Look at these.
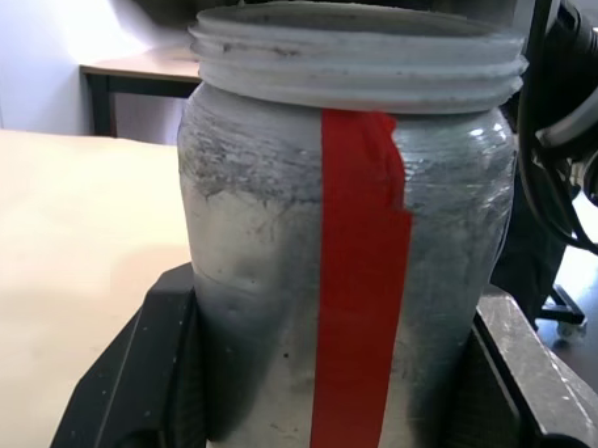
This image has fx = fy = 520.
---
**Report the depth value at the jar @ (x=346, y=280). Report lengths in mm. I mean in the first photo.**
60

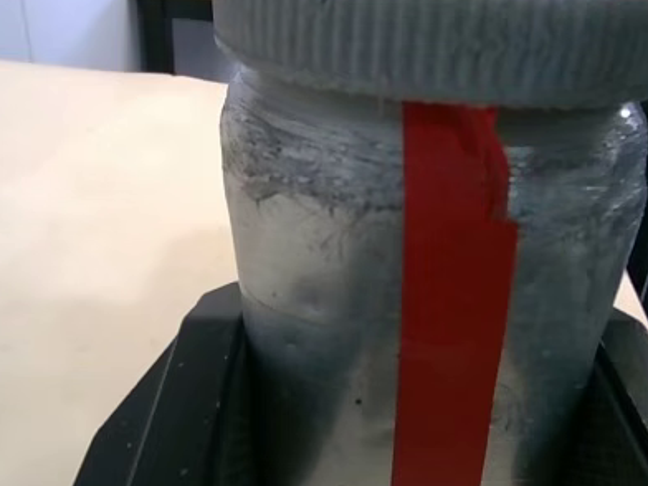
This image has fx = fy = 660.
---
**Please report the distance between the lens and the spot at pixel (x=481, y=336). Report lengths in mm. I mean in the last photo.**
60

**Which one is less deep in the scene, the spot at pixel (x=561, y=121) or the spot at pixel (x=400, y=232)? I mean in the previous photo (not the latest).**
spot at pixel (x=400, y=232)

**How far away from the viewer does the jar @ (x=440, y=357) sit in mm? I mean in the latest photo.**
61

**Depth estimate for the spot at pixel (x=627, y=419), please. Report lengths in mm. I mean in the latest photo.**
63

